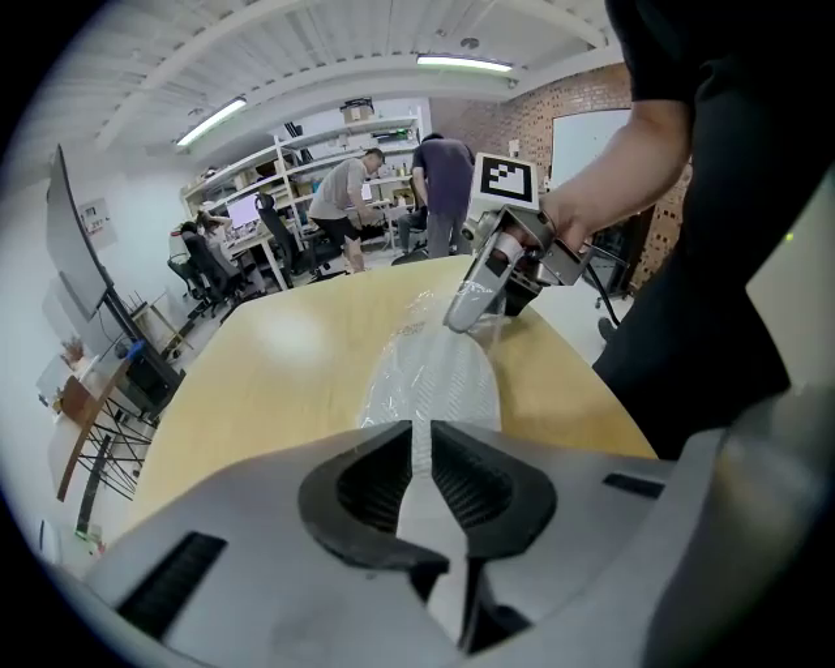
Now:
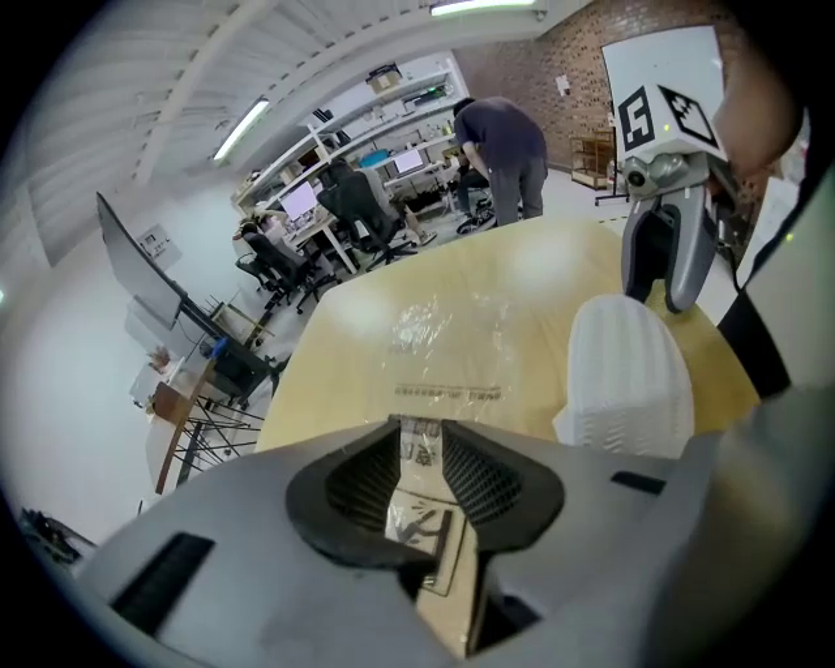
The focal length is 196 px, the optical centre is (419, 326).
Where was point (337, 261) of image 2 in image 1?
[270, 279]
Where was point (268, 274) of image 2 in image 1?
[197, 280]
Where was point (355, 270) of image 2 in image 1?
[286, 289]
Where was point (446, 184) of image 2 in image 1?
[391, 221]
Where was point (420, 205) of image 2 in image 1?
[363, 237]
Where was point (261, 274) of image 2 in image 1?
[190, 279]
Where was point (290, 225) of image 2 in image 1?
[231, 232]
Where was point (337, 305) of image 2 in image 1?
[245, 317]
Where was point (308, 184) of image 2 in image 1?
[258, 195]
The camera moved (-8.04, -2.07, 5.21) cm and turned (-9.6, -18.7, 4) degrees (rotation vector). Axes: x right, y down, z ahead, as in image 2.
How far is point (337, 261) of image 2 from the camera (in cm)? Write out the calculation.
Match in image 1: (270, 279)
Lens distortion: too large to triangulate
Depth ~ 288.1 cm
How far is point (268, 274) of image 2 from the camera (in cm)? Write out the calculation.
Match in image 1: (197, 280)
Lens distortion: too large to triangulate
Depth ~ 238.9 cm
